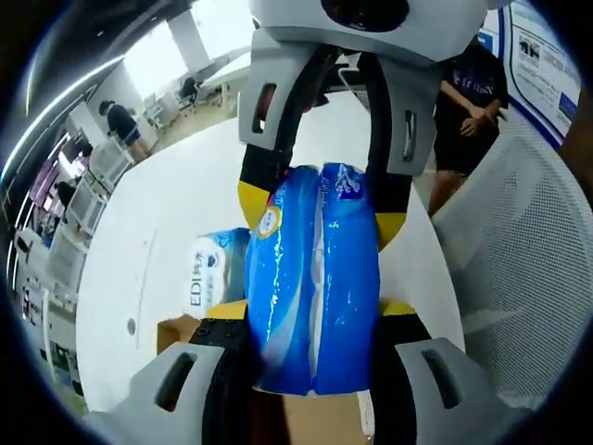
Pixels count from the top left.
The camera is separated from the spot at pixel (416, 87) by 65 millimeters.
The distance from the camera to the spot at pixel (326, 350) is 67 millimeters.
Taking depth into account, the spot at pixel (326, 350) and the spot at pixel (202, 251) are 221 millimeters apart.
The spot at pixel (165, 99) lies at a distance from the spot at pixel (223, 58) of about 1548 millimeters.
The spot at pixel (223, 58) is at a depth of 2940 millimeters.
